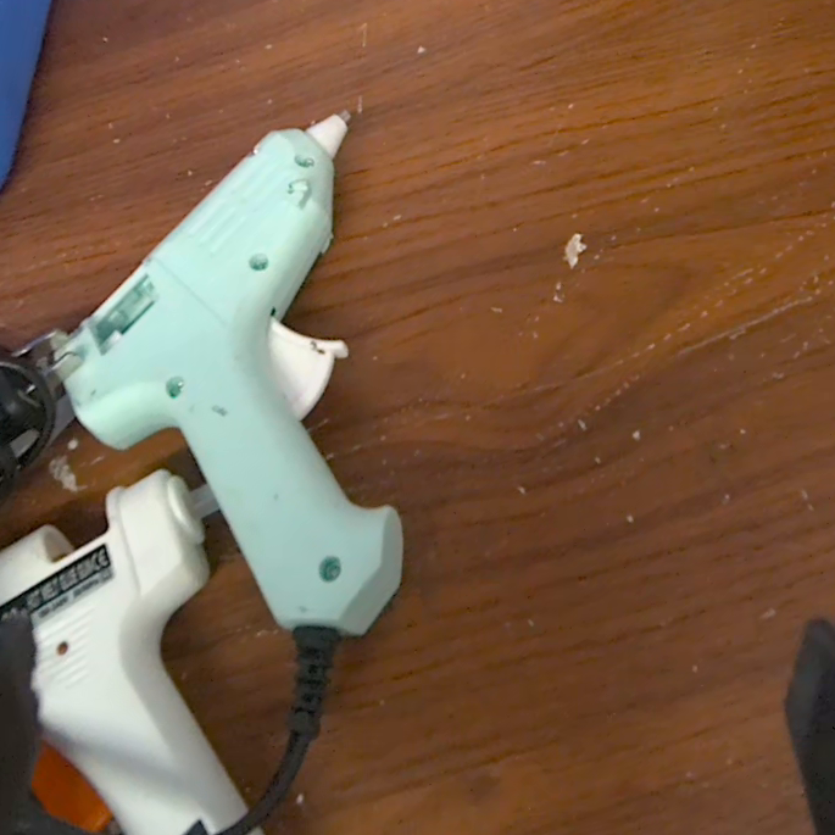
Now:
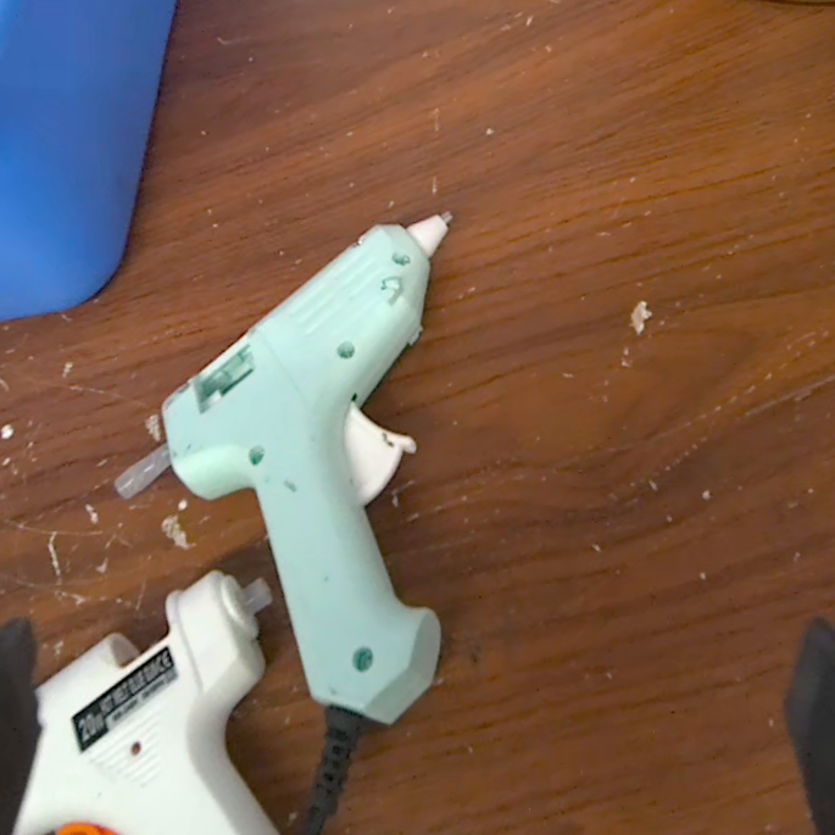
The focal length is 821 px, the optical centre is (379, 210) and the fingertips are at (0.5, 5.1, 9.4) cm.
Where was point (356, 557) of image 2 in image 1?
[303, 470]
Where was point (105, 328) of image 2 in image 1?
out of view
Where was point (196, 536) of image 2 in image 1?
[87, 478]
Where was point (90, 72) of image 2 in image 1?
out of view
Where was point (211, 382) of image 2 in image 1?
[109, 321]
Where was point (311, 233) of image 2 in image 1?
[223, 153]
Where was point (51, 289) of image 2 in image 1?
out of view
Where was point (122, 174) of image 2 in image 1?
[11, 80]
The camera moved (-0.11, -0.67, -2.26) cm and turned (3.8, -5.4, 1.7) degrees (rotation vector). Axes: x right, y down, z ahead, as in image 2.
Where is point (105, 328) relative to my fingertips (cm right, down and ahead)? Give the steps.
In image 1: out of view, so can't triangulate
Estimated depth ~ 31.4 cm
Right of the camera ~ -10.5 cm
Down from the camera ~ 4.2 cm
From the fingertips = (right, down, depth) - fingertips = (-10.5, 4.2, 31.4) - (0.5, 5.1, 9.4) = (-11.0, -0.9, 22.0) cm
Would closing now pinch that exact spot? no
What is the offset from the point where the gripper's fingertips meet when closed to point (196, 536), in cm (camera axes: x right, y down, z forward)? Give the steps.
In image 1: (87, 478)
Lens distortion: small
Without the rotation = (87, 478) rotated by (-3.8, 5.4, -1.7) degrees = (174, 539)
Shift in x = 174 - 196 = -22 px
Pixels from centre = 174 - 379 = -205 px
Depth = (focal length * move right - pixels from centre * move ahead) / shift = (821 * (-0.11) - (-205) * (-2.26)) / (-22) = (-90.31 - 463.3) / (-22) = -553.61 / (-22) = 25.2 cm
Right of the camera ~ -5.6 cm
Down from the camera ~ 9.3 cm
From the fingertips = (right, down, depth) - fingertips = (-5.6, 9.3, 25.2) - (0.5, 5.1, 9.4) = (-6.1, 4.2, 15.8) cm
Would closing now pinch that exact spot? no
